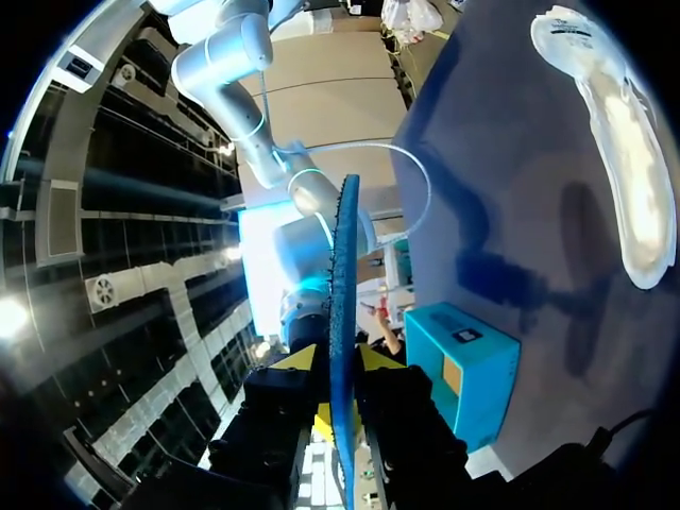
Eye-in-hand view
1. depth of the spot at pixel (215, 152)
About 5086 millimetres.
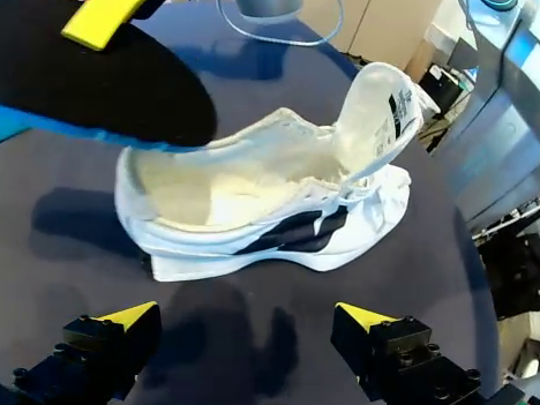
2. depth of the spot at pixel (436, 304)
About 243 millimetres.
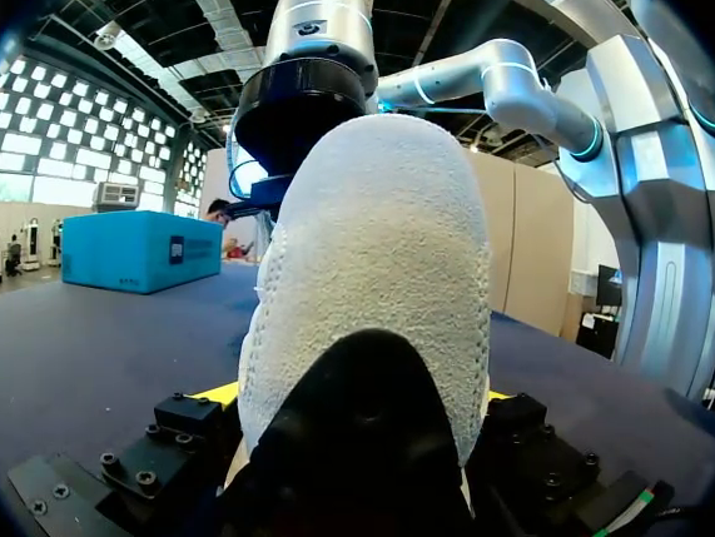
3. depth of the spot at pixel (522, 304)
About 2268 millimetres.
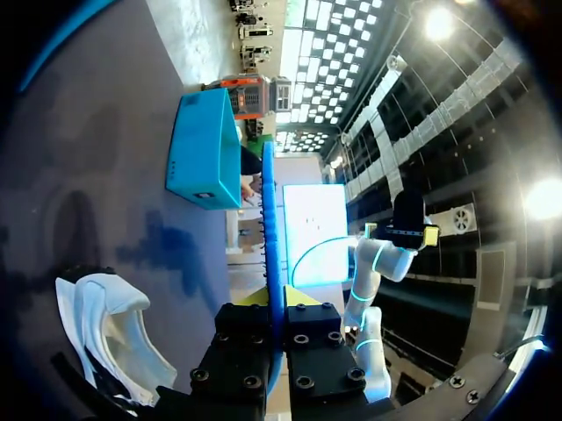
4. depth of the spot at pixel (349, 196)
About 7430 millimetres.
